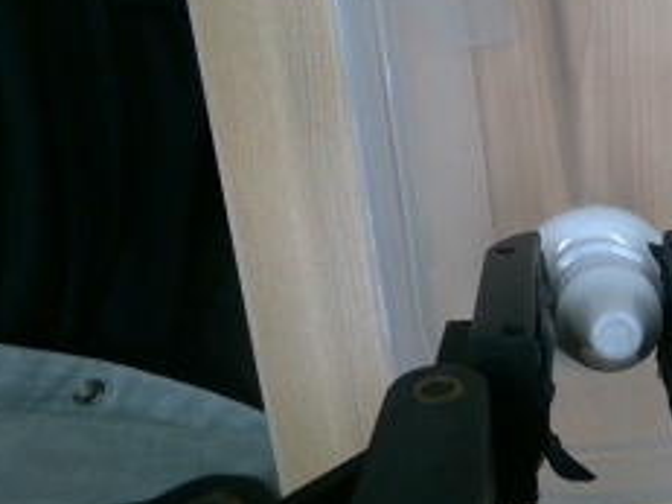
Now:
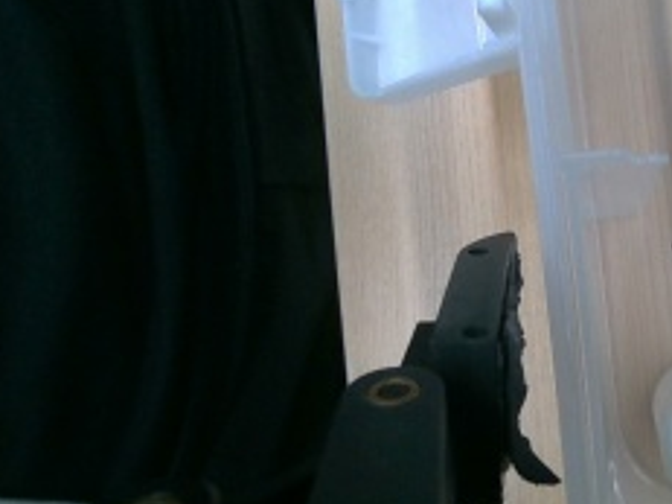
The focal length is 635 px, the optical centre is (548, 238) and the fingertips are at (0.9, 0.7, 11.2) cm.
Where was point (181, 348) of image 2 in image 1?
[51, 182]
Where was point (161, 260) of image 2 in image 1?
[10, 88]
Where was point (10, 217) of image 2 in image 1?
out of view
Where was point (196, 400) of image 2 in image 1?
[78, 236]
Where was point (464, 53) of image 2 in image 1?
out of view
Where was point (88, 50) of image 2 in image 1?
out of view
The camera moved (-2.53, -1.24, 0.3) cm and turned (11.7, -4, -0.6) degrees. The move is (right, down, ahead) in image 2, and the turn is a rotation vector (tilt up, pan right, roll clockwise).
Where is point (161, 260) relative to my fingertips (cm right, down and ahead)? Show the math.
In image 1: (10, 88)
Lens distortion: small
Corrected for the turn = (10, 88) rotated by (-11.7, 4, 0.6) degrees = (95, 220)
Parallax in x = 95 − 161 = -66 px
Pixels from centre = 95 − 548 = -453 px
Depth = (focal length × move right − pixels from centre × move ahead) / parallax = (635 × (-2.53) − (-453) × 0.3) / (-66) = (-1606.55 − (-135.9)) / (-66) = -1470.65 / (-66) = 22.3 cm
Right of the camera = (x − centre x) × depth / focal length = (161 − 548) × 22.3 / 635 = -13.6 cm
Down from the camera = (y − centre y) × depth / focal length = (260 − 238) × 22.3 / 635 = 0.8 cm
Offset = (right, down, depth) − fingertips = (-13.6, 0.8, 22.3) − (0.9, 0.7, 11.2) = (-14.5, 0.1, 11.1) cm
Would the fingertips close on that exact spot? no
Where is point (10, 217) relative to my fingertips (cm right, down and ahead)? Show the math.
In image 1: out of view, so can't triangulate
Depth ≈ 18.7 cm
Right of the camera ≈ -16.0 cm
Down from the camera ≈ -0.6 cm
Offset = (right, down, depth) − fingertips = (-16.0, -0.6, 18.7) − (0.9, 0.7, 11.2) = (-16.9, -1.3, 7.5) cm
Would the fingertips close on that exact spot? no
